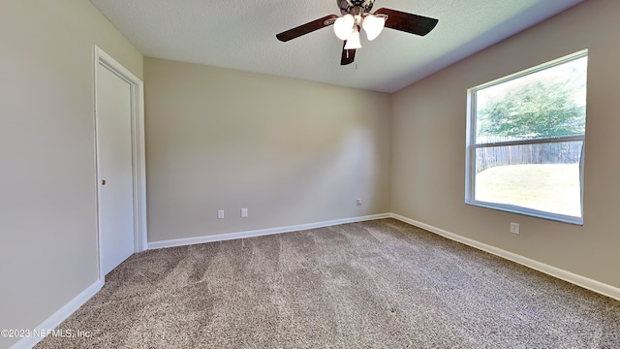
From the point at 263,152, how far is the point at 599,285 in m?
3.70

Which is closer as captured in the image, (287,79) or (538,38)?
(538,38)

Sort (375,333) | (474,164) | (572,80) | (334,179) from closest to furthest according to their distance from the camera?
(375,333)
(572,80)
(474,164)
(334,179)

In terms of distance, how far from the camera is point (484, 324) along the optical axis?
4.74ft

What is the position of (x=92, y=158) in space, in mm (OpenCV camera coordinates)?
(-1821, -134, 1765)

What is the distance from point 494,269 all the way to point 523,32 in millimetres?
2492

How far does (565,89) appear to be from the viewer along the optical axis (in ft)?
6.61

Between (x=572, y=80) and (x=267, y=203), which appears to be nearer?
(x=572, y=80)

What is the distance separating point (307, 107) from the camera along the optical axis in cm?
350

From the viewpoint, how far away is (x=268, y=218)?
3301 millimetres

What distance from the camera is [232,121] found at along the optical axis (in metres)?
3.04

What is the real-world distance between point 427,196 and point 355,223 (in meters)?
1.28

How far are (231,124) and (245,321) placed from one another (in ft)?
8.02

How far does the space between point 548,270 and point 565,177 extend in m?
0.92

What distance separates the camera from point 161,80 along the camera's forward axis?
8.94ft

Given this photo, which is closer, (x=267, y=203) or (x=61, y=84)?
(x=61, y=84)

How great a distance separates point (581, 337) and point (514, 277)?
74 cm

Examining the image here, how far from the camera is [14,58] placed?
1.21 meters

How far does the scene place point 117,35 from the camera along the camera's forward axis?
215 centimetres

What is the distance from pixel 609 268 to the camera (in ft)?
5.68

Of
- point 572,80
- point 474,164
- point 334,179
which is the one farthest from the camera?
point 334,179

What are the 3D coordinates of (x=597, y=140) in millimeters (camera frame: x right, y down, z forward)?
(2441, -292, 1791)

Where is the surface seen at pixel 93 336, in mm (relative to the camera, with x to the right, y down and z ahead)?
(-1387, 1039, 1350)
